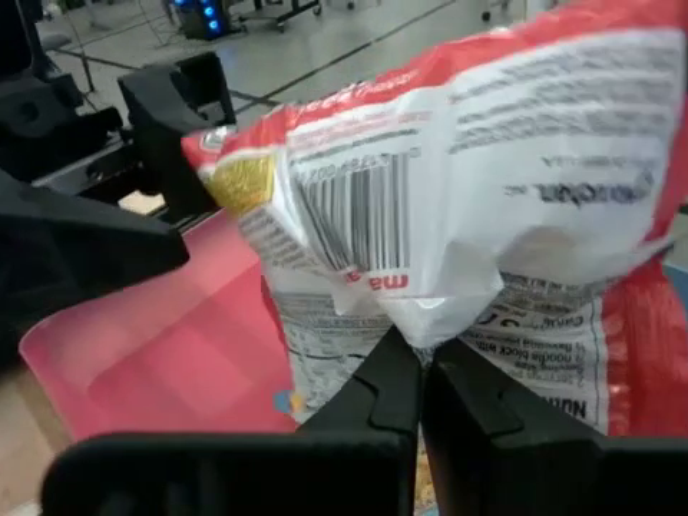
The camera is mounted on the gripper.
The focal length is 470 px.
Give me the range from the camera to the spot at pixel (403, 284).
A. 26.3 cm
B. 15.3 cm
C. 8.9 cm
C

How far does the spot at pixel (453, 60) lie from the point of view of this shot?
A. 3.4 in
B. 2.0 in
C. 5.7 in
A

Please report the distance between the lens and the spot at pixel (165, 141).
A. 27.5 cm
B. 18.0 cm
B

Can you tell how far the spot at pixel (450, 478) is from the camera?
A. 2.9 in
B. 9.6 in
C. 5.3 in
A

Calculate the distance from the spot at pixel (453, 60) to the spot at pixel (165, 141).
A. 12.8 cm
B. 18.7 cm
A

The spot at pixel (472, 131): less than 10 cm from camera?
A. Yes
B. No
A

